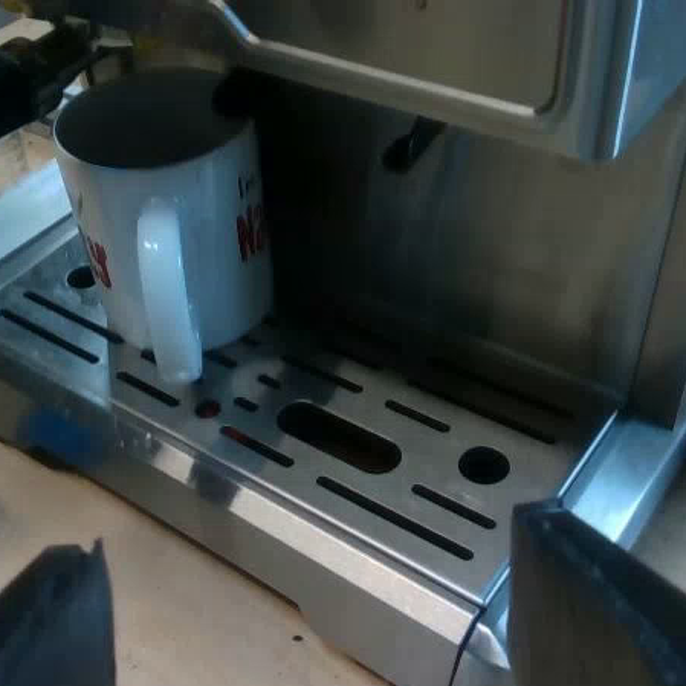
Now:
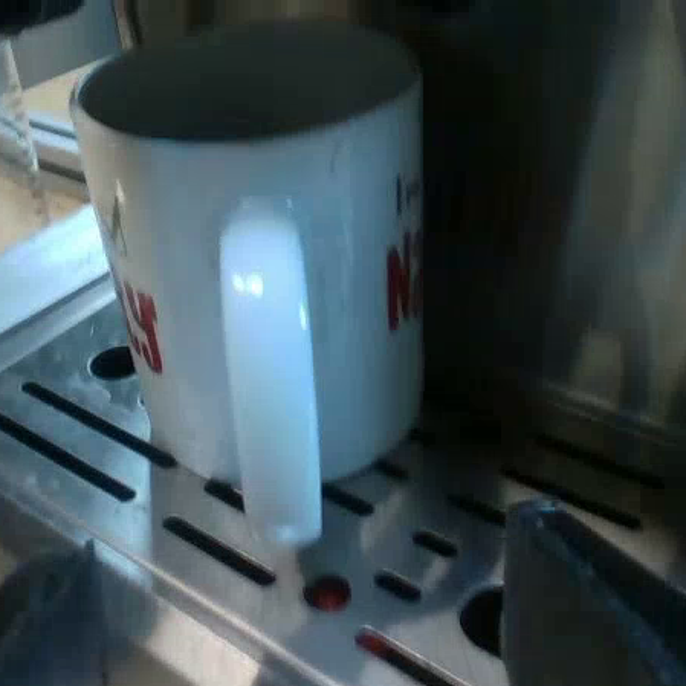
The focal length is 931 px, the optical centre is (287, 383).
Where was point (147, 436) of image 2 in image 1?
[105, 324]
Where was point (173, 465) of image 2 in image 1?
[121, 342]
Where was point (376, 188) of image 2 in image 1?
[225, 186]
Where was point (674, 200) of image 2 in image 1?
[393, 187]
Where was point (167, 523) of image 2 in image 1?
[119, 375]
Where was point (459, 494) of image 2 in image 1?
[287, 354]
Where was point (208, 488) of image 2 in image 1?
[142, 354]
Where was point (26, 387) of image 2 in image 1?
[26, 294]
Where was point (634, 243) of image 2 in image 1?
[378, 209]
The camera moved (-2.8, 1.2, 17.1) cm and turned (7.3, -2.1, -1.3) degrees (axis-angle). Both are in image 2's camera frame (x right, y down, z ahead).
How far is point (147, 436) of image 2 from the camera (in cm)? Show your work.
In image 1: (105, 324)
Lens distortion: small
Without the rotation = (105, 324) rotated by (-7.3, 2.1, 1.3) degrees = (140, 439)
Parallax in x = 140 - 147 = -7 px, too small to triangulate
Depth ≈ 26.5 cm
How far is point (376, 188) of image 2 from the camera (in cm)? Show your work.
In image 1: (225, 186)
Lens distortion: small
Without the rotation = (225, 186) rotated by (-7.3, 2.1, 1.3) degrees = (263, 307)
Parallax in y = 307 - 188 = 119 px
Pixels from centre = 307 - 383 = -76 px
Depth = (focal length * move down - pixels from centre * move ahead) / parallax = (931 * 1.2 - (-76) * 17.1) / 119 = (1117.2 - (-1299.6)) / 119 = 2416.8 / 119 = 20.3 cm
